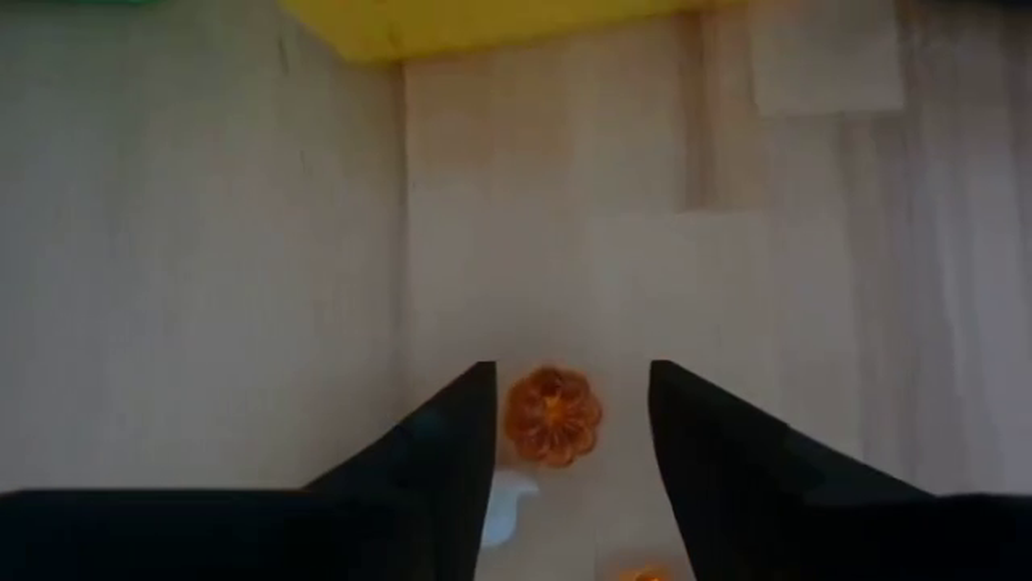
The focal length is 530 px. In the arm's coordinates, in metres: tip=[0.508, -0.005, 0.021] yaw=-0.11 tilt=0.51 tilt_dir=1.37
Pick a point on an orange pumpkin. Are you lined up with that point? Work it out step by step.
Orange pumpkin: pixel (553, 415)
Going straight down, the gripper lands at: (558, 380)
Offset right in the picture ≈ -0.001 m
Offset up in the picture ≈ -0.008 m
Picture right, in the arm's axes = (cos(yaw), sin(yaw)) = (cos(-0.11), sin(-0.11)) = (0.994, -0.110)
Picture up, in the arm's axes = (-sin(yaw), cos(yaw)) = (0.110, 0.994)
Move = offset right × picture right + offset up × picture up = -0.001 × (0.994, -0.110) + (-0.008) × (0.110, 0.994) = (-0.002, -0.008) m
New position = tip + move = (0.508, -0.005) + (-0.002, -0.008) = (0.506, -0.013) m
Length of the move = √((-0.002)² + (-0.008)²) = 0.008 m
Lined up (within 0.02 m)? 0.008 < 0.02, so yes
